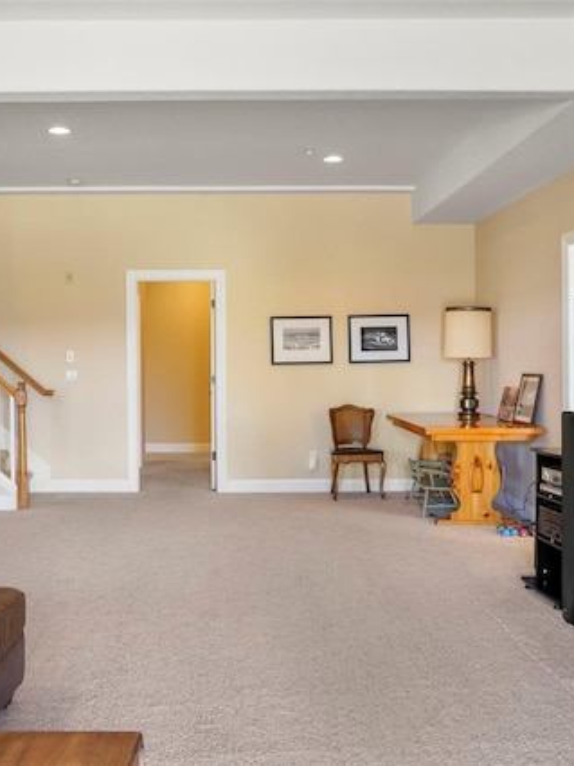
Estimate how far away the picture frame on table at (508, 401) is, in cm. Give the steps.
Edge pixels: (511, 385), (503, 422)
Real size ≈ 31.2 cm
Apparent size = √((511 − 503)² + (422 − 385)²) = 38 px
Focal length ≈ 700 px
Depth = focal length × real size / apparent size = 700 × 31.2 / 38 = 574.7 cm
